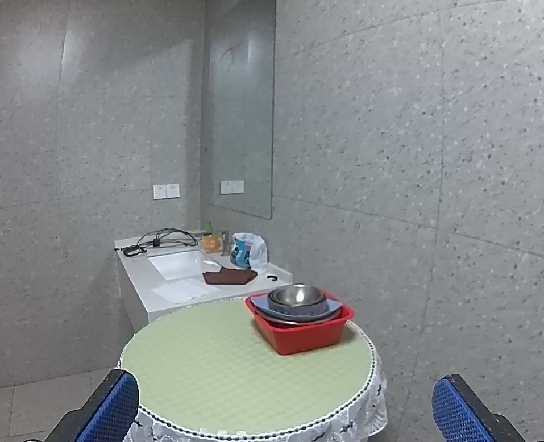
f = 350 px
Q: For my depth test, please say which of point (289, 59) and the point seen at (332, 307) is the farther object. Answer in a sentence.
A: Of point (289, 59) and the point seen at (332, 307), the more distant from the viewpoint is point (289, 59).
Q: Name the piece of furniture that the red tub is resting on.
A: the round table
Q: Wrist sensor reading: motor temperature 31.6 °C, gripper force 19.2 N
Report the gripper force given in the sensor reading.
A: 19.2 N
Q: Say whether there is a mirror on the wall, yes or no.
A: yes
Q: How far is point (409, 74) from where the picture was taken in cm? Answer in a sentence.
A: Along the camera's viewing axis, point (409, 74) is 85.2 centimetres out.
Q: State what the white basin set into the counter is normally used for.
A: washing hands or other things
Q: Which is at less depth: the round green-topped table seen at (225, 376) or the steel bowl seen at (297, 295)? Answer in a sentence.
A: Of the round green-topped table seen at (225, 376) and the steel bowl seen at (297, 295), the lower depth value goes to the round green-topped table.
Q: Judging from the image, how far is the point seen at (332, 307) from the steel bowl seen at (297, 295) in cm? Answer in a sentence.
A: The segment joining the point seen at (332, 307) and the steel bowl seen at (297, 295) has a length of 9.2 centimetres.
